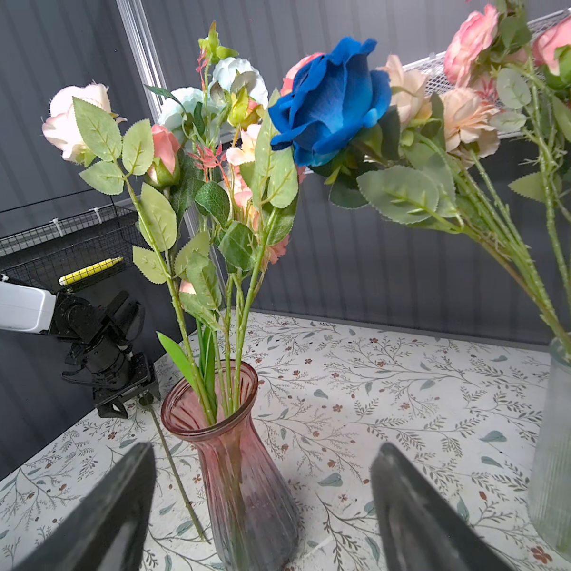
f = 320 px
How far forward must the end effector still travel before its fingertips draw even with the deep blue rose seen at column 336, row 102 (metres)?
Around 0.143m.
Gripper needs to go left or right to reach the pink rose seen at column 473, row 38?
Right.
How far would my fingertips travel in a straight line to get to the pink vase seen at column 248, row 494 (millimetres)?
Around 274mm.
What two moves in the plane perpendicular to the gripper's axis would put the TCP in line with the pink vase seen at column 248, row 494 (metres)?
Left 0.014m, down 0.239m.
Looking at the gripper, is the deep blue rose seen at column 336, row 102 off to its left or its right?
Right.
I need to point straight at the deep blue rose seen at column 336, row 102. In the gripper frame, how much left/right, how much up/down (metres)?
Right 0.043m, up 0.089m.
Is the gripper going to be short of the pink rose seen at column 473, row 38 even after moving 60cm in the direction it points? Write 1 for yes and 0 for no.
0
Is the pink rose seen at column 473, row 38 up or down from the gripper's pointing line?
Up.
